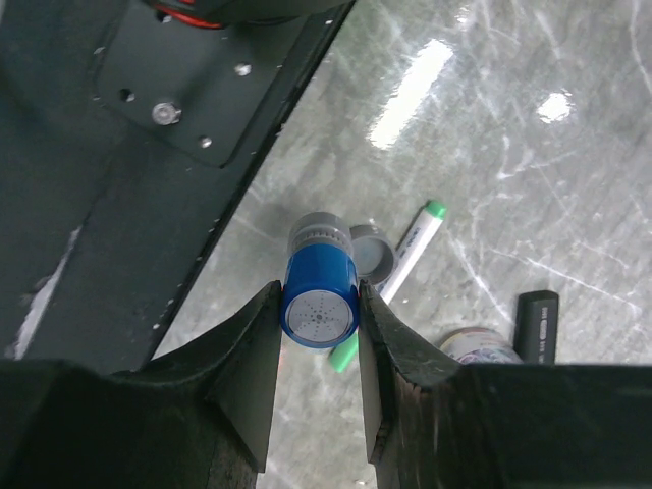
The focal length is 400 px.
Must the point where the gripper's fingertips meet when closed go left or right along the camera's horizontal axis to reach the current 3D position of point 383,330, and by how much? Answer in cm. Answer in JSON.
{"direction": "right", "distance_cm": 1.7}

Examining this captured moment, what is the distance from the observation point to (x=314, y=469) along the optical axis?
301 mm

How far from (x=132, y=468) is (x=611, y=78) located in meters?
0.27

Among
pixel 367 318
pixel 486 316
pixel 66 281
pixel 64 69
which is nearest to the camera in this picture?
pixel 367 318

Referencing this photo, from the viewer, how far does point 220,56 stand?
187 millimetres

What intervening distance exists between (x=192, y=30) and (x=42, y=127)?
9.0cm

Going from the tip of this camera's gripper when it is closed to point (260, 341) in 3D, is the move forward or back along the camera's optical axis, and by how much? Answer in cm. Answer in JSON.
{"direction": "back", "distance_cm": 5.9}

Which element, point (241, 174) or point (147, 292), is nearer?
point (241, 174)

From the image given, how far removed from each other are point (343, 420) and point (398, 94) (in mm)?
220

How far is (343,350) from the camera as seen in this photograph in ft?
0.84

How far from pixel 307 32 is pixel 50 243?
17.8cm

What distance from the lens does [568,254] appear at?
250 millimetres

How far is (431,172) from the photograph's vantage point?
0.736 feet

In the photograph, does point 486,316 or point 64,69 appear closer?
point 64,69

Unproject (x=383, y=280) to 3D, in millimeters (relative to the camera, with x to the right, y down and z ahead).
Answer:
(30, 23, 241)

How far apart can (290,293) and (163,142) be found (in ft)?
0.41

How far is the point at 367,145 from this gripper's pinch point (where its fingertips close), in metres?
0.10

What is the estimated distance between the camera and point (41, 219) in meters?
0.21

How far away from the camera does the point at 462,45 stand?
0.20 metres

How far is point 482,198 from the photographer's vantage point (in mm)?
232

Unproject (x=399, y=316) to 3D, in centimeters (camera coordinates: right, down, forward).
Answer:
(4.2, 4.7, 25.7)

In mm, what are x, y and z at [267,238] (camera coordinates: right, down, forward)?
(-38, -2, 231)

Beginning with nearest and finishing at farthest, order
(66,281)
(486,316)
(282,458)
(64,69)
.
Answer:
(64,69), (66,281), (486,316), (282,458)

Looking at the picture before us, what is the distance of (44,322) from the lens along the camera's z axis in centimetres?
23.5

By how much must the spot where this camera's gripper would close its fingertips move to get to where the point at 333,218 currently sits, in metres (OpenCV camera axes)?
(0.005, -0.029, 0.020)

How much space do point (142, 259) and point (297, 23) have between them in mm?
151
